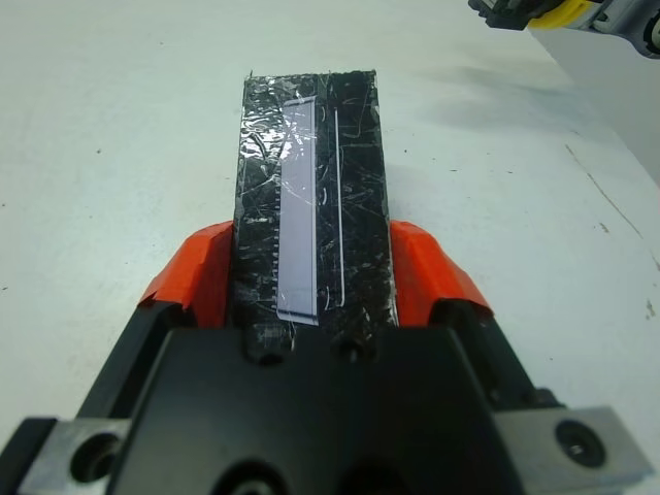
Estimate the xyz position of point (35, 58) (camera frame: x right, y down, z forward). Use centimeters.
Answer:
(-24.2, -17.7, 26.3)

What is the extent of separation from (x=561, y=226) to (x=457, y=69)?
0.210 meters

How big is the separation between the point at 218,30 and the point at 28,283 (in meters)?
0.310

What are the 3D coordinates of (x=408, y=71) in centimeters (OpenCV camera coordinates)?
(9.5, -18.1, 29.9)

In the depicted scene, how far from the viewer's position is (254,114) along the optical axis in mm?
141

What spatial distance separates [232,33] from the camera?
0.321 metres

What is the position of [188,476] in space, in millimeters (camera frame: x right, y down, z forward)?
(-17, 29, 42)

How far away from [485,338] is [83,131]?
0.259 m

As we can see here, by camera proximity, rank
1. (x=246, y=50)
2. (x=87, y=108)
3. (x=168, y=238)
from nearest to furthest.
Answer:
(x=168, y=238) < (x=87, y=108) < (x=246, y=50)

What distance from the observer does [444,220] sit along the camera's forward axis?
0.606 feet

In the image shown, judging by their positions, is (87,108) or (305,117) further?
(87,108)

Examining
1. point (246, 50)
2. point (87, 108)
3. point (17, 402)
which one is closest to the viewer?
point (17, 402)

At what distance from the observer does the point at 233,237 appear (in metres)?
0.121

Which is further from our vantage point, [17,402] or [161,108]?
[161,108]

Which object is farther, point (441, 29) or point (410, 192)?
point (441, 29)

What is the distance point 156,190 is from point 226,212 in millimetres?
45

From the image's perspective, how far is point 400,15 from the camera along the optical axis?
0.391m

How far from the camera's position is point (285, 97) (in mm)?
142

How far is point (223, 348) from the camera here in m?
0.057

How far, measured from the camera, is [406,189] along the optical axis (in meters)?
0.198

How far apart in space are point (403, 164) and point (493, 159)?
71 millimetres

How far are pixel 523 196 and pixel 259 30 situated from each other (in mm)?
308

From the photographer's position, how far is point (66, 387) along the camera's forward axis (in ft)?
0.399
